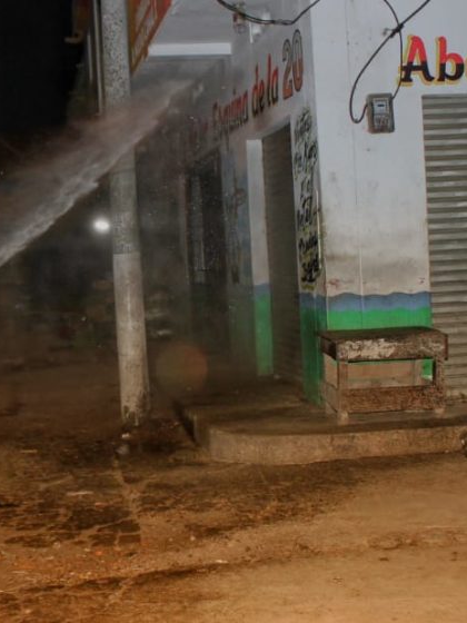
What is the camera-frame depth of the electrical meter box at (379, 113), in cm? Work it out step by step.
Edges: (380, 93), (380, 133)
True size parallel to the image plane ≈ 35.5 cm
Size in the image = 133 - 93 = 40 px
Focal length ≈ 920 px
Distance from the camera = focal length × true size / size in the image = 920 × 35.5 / 40 = 816.5 cm
